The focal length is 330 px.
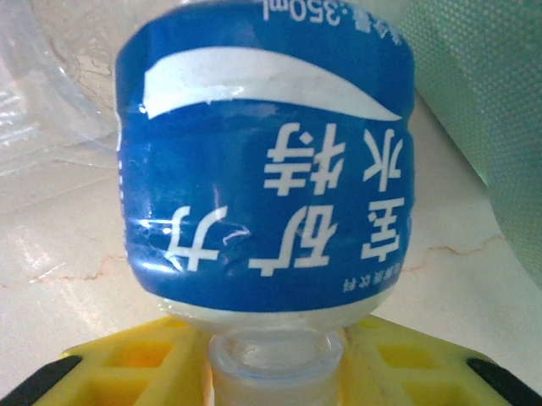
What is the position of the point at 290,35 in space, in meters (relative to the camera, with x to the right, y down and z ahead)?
(0.003, -0.025, 0.049)

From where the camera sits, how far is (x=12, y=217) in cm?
11.3

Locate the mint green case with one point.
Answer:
[483, 101]

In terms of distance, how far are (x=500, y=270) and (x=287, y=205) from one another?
0.101 meters

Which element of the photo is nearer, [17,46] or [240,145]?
[240,145]

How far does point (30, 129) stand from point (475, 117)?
13.6 centimetres

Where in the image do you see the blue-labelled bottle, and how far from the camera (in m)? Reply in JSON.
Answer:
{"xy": [263, 170], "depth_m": 0.051}

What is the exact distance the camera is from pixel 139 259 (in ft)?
0.201

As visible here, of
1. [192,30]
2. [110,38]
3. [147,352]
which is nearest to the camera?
[192,30]

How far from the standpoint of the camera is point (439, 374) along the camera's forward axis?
0.059m

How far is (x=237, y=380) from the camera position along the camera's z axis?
0.216 feet

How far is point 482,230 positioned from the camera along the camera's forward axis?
0.370 ft

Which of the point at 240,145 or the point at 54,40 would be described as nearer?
the point at 240,145

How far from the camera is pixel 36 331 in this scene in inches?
4.55

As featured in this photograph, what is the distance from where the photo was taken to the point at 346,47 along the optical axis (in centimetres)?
5.1

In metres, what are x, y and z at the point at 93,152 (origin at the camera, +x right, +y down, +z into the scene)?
(-0.059, -0.017, 0.112)

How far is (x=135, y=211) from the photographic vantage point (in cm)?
6.0

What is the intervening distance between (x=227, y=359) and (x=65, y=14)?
119 millimetres

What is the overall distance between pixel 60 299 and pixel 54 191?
3.8 centimetres
